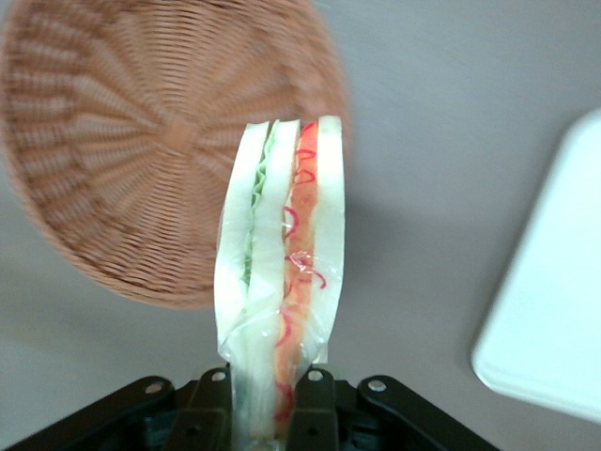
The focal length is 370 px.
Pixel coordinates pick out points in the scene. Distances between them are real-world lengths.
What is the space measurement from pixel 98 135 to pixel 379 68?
0.260 metres

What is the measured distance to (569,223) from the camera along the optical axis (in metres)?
0.314

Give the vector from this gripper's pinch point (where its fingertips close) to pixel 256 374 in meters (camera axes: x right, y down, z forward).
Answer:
(-0.003, -0.005, -0.044)

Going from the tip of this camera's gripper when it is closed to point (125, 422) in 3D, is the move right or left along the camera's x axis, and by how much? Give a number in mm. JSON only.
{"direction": "left", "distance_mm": 35}

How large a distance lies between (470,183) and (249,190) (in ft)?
0.788

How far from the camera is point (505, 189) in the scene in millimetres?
316

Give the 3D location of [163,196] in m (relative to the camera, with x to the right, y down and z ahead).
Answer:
(-0.131, -0.032, 0.342)

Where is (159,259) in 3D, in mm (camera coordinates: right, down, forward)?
(-136, 28, 344)

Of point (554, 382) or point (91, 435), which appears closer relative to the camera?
point (91, 435)

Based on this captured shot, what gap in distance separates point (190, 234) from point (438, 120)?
0.246 metres

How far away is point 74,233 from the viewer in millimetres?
329

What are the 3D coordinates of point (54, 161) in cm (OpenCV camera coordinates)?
(-22.6, -6.3, 32.9)

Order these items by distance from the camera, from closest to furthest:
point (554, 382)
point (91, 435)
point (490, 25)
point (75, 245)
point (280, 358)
point (91, 435) → point (280, 358) → point (490, 25) → point (75, 245) → point (554, 382)

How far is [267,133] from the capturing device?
171 millimetres

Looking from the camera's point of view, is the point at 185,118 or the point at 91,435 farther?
the point at 185,118

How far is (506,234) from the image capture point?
12.79 inches

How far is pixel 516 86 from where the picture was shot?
29.5 cm

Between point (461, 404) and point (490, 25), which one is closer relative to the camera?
point (490, 25)

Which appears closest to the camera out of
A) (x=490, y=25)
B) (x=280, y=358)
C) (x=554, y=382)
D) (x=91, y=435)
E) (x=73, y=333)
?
(x=91, y=435)

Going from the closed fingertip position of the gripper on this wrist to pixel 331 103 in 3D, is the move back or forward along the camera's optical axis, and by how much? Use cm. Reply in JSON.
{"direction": "forward", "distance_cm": 9.7}

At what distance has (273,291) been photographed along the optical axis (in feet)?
0.414

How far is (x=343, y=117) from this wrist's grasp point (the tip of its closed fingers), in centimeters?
17.1

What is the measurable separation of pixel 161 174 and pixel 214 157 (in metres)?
0.054

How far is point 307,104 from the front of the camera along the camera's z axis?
0.288 metres

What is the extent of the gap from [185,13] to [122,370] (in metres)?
0.375

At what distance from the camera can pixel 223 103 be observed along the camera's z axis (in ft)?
1.027

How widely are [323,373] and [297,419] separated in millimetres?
29
